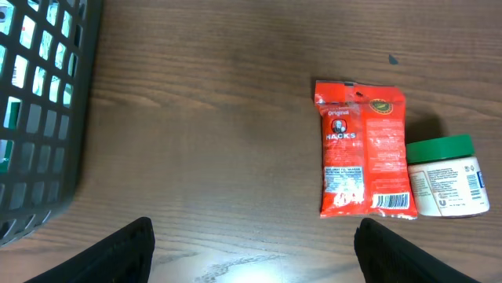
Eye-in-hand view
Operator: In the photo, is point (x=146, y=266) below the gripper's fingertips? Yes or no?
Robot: Yes.
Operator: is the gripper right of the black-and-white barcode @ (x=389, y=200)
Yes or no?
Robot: No.
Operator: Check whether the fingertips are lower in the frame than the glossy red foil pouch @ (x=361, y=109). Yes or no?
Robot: Yes.
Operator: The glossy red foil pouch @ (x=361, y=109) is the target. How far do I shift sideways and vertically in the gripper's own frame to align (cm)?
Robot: 13 centimeters to the right, then 3 centimeters down.
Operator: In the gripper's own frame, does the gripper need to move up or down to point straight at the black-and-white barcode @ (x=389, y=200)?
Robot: Down.
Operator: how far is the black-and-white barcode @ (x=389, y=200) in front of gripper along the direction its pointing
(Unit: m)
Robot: About 0.16 meters.
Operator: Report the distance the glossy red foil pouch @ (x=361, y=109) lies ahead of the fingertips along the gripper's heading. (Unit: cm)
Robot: About 22 centimeters.
